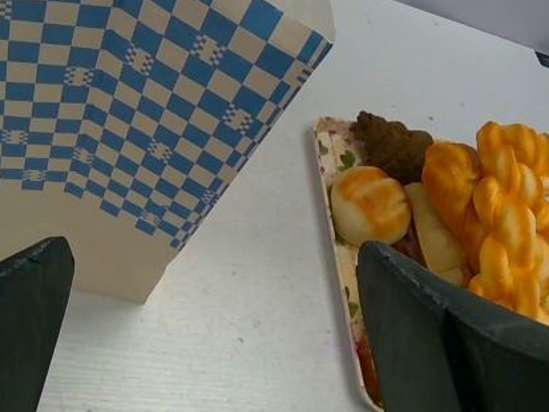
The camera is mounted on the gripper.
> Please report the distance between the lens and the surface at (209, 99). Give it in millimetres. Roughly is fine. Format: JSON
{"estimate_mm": 212}
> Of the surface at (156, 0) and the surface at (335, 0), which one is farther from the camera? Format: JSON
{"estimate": "surface at (335, 0)"}
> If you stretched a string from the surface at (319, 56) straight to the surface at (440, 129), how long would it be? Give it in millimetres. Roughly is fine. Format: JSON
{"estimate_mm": 515}
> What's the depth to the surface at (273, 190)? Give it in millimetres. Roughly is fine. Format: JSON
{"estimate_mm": 500}
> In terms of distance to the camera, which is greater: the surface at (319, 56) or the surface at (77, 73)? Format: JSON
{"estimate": "surface at (77, 73)"}
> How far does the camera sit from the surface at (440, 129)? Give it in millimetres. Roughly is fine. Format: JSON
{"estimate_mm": 661}
